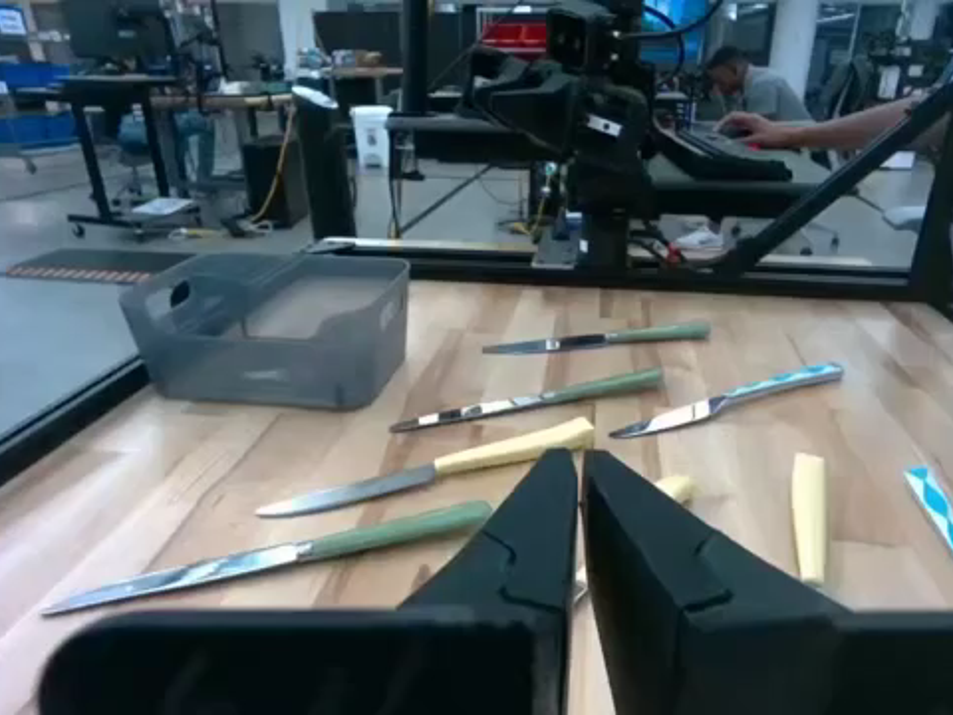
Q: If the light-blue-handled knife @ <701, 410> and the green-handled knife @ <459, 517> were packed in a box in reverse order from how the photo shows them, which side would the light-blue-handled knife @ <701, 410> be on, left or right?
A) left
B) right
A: A) left
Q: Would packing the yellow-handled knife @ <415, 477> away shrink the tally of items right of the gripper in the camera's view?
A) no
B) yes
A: A) no
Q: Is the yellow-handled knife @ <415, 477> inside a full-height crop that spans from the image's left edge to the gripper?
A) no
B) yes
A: B) yes
